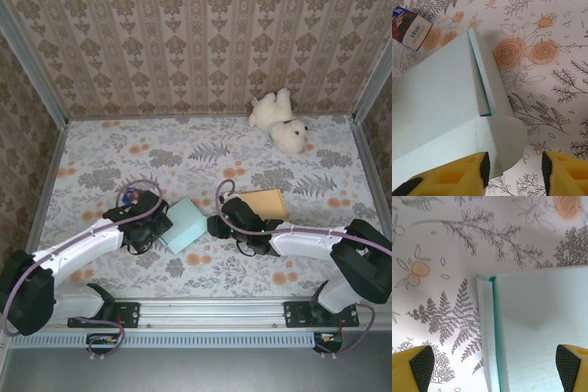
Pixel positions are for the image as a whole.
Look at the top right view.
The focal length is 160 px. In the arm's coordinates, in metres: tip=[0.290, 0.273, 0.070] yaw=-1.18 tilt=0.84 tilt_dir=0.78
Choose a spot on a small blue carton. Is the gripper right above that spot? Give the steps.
Small blue carton: pixel (407, 26)
Going straight down, the gripper lands at: (540, 155)
Error right in the image ≈ -0.180 m
Error up in the image ≈ 0.183 m
Image right, in the arm's axes = (cos(yaw), sin(yaw)) = (cos(-1.18), sin(-1.18)) = (0.381, -0.925)
Image up, in the arm's axes = (-sin(yaw), cos(yaw)) = (0.925, 0.381)
Move = error right × image right + error up × image up = -0.180 × (0.381, -0.925) + 0.183 × (0.925, 0.381) = (0.101, 0.236) m
Target = tip + move = (0.290, 0.273) + (0.101, 0.236) = (0.391, 0.509) m
Distance to move = √(0.101² + 0.236²) = 0.257 m
Lined up (within 0.02 m)? 0.257 ≥ 0.02, so no
